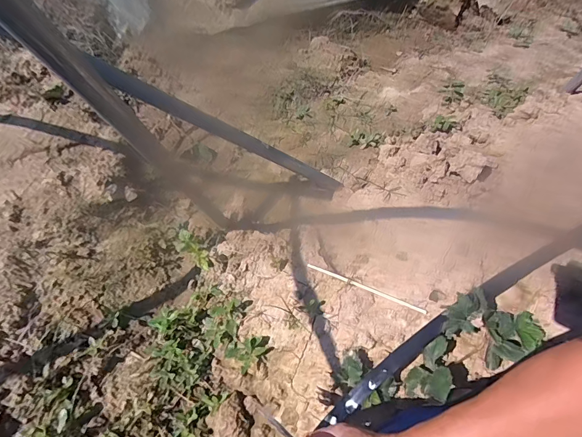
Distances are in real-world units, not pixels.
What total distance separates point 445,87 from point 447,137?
207mm

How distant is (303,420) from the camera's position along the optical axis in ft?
1.949

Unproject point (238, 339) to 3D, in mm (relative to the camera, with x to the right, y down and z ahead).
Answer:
(-94, 225, 677)

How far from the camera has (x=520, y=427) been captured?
31.6 cm

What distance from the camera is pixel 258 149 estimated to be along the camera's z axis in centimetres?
60.8

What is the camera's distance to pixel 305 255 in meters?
0.663

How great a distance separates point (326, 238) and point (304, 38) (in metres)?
0.784

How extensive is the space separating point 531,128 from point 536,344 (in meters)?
0.477

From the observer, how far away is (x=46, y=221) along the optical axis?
75.4cm

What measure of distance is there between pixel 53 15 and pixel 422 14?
3.698 feet

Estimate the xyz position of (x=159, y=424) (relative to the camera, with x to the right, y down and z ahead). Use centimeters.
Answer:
(-21.3, 33.7, 61.2)

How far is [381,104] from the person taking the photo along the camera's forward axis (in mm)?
905

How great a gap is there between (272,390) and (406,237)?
1.172 feet

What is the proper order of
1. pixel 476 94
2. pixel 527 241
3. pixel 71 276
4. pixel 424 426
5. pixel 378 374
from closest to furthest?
pixel 424 426 → pixel 378 374 → pixel 527 241 → pixel 71 276 → pixel 476 94

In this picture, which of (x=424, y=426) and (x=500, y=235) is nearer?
(x=424, y=426)

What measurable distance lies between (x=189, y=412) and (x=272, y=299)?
230mm

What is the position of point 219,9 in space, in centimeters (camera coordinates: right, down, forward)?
(-21.4, -64.2, 112.8)

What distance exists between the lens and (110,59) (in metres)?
1.030

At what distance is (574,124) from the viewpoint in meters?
0.713

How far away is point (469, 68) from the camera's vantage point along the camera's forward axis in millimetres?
904

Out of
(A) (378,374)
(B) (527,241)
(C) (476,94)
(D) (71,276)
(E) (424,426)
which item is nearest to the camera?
(E) (424,426)

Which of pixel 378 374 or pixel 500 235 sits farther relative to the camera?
pixel 500 235
